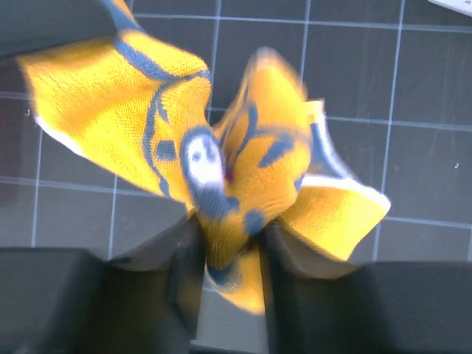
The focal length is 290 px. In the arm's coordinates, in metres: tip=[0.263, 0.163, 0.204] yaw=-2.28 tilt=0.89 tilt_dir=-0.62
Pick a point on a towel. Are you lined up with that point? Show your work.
Towel: pixel (123, 99)
Going straight down, the gripper lands at: (231, 211)
Error right in the image ~ -0.043 m
Error up in the image ~ 0.050 m
Image right, in the arm's axes = (cos(yaw), sin(yaw)) = (cos(-2.28), sin(-2.28)) = (-0.651, -0.759)
Image up, in the arm's axes = (-sin(yaw), cos(yaw)) = (0.759, -0.651)
Move = error right * image right + error up * image up = -0.043 * (-0.651, -0.759) + 0.050 * (0.759, -0.651) = (0.066, 0.000) m
Goal = tip + move = (0.263, 0.163) + (0.066, 0.000) = (0.329, 0.163) m
Length of the move = sqrt(0.066**2 + 0.000**2) = 0.066 m
Lined up (within 0.02 m)? 0.066 >= 0.02, so no
